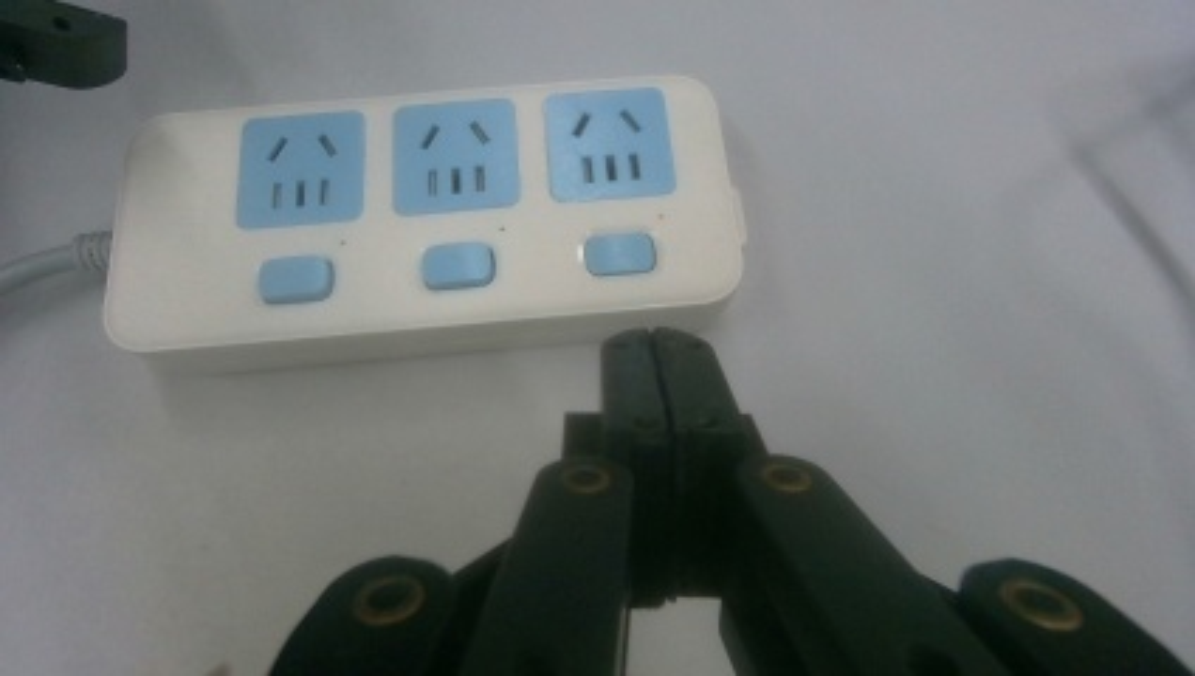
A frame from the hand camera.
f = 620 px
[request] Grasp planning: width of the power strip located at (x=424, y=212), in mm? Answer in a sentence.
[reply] To grasp the power strip located at (x=424, y=212), the gripper must open about 71 millimetres.
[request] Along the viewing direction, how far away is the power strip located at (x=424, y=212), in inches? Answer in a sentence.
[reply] The distance between the lens and the power strip located at (x=424, y=212) is 6.4 inches.
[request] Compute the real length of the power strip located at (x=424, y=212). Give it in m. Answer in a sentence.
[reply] Lengthwise, the power strip located at (x=424, y=212) comes in at around 0.164 metres.
